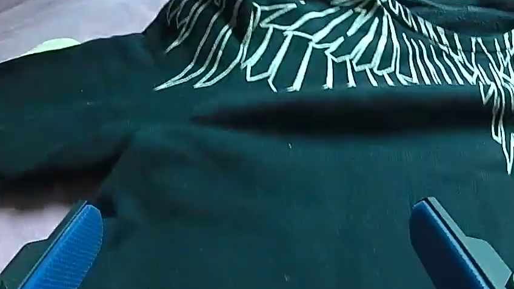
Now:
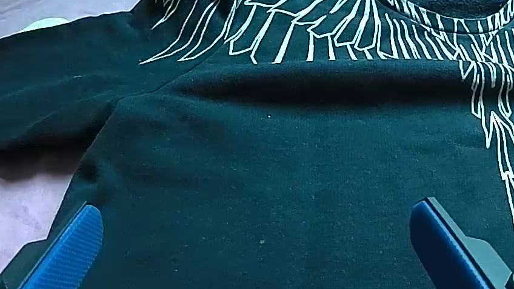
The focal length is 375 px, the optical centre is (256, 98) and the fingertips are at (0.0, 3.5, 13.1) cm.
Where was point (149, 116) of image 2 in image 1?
[167, 147]
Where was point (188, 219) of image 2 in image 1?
[211, 255]
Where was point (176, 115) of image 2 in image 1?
[194, 146]
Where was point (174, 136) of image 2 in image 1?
[193, 168]
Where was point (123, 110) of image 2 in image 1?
[140, 141]
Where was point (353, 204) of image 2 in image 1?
[377, 239]
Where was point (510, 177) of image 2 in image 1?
out of view
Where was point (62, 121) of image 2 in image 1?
[77, 151]
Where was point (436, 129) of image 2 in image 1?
[457, 156]
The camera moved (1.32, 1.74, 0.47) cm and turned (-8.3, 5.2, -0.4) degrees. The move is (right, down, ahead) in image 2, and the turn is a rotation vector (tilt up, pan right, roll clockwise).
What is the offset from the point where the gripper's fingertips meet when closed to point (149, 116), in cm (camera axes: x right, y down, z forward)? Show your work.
Same point in image 1: (167, 147)
Lens distortion: too large to triangulate
Estimated depth ≈ 23.3 cm
Right of the camera ≈ -6.9 cm
Down from the camera ≈ 1.2 cm
Offset = (right, down, depth) - fingertips = (-6.9, 1.2, 23.3) - (0.0, 3.5, 13.1) = (-6.9, -2.3, 10.2) cm
Would closing now pinch that exact spot? no
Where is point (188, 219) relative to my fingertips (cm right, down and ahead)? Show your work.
Same point in image 1: (211, 255)
Lens distortion: too large to triangulate
Estimated depth ≈ 19.8 cm
Right of the camera ≈ -3.8 cm
Down from the camera ≈ 6.7 cm
Offset = (right, down, depth) - fingertips = (-3.8, 6.7, 19.8) - (0.0, 3.5, 13.1) = (-3.8, 3.2, 6.7) cm
Would closing now pinch that exact spot? no
